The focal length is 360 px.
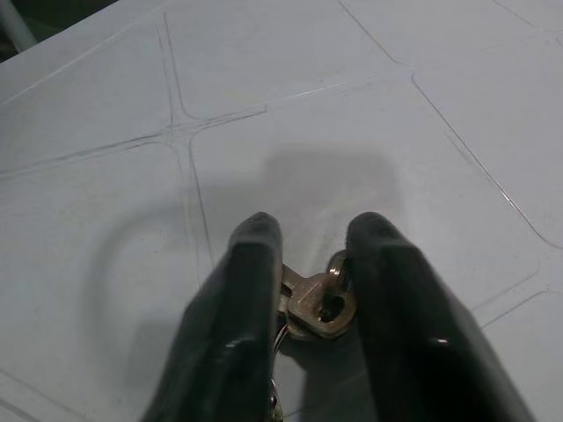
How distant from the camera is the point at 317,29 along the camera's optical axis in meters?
0.187

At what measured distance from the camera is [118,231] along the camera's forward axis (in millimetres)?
115

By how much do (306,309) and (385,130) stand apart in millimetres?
88

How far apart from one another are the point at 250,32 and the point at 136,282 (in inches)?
5.62

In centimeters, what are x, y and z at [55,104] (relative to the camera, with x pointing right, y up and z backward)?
(-9.5, 4.4, -15.0)

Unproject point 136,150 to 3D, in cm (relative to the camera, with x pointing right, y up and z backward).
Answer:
(-5.5, 2.2, -13.6)

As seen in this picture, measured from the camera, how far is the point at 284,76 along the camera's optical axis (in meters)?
0.166

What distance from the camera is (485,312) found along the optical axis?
3.93 inches

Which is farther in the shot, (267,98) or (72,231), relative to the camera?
(267,98)

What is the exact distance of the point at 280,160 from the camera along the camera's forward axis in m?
0.135

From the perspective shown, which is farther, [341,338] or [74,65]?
[74,65]

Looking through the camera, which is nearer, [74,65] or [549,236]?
[549,236]

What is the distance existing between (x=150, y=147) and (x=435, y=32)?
157mm

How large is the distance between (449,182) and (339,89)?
2.56 inches

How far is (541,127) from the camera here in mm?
148

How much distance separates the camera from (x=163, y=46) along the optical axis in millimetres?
180

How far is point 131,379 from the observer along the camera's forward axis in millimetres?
91

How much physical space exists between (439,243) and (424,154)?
0.041 m

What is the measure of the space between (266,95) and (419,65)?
0.076 metres

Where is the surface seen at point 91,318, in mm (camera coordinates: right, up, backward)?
(-54, -31, -101)

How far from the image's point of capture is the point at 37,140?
0.137 metres
